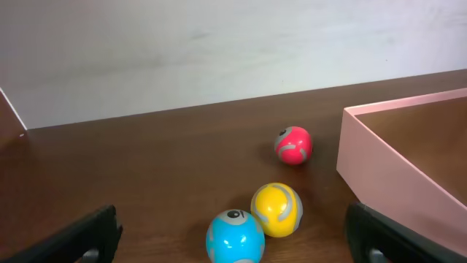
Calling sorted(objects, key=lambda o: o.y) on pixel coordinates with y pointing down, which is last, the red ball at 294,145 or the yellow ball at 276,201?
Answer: the yellow ball
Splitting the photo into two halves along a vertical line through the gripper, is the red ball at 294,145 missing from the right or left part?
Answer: left
